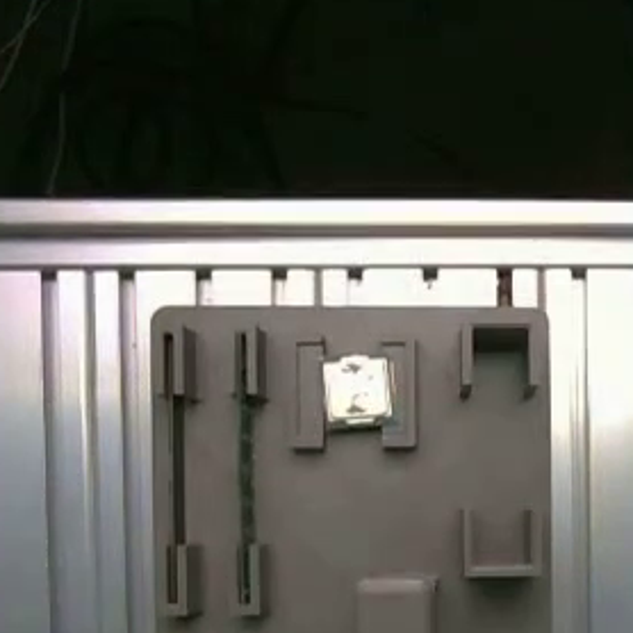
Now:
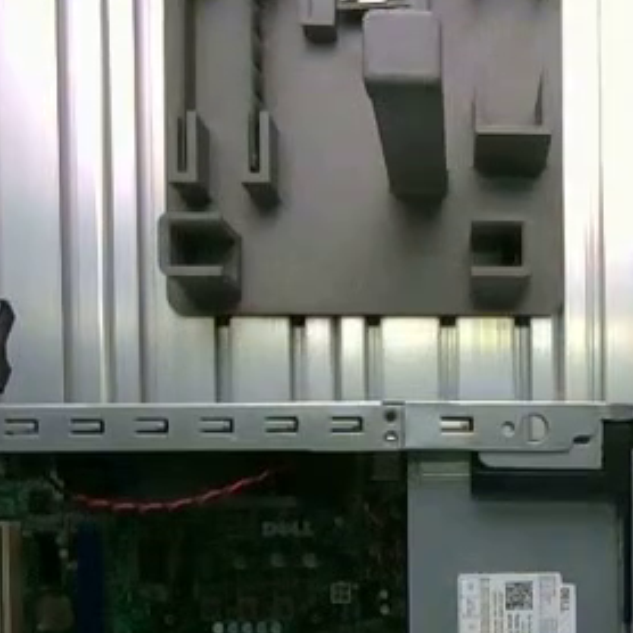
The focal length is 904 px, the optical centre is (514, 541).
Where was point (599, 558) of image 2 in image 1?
out of view
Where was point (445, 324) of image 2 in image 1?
out of view
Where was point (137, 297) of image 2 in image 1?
out of view
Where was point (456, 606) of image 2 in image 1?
out of view
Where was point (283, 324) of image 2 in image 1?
out of view
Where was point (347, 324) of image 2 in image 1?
out of view
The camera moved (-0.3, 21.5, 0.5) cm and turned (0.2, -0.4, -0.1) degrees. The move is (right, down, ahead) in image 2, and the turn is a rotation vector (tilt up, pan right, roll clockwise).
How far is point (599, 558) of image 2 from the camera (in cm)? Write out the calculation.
Match in image 1: out of view, so can't triangulate
Estimated depth ≈ 32.7 cm
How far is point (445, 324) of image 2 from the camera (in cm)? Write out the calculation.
Match in image 1: out of view, so can't triangulate
Estimated depth ≈ 47.9 cm
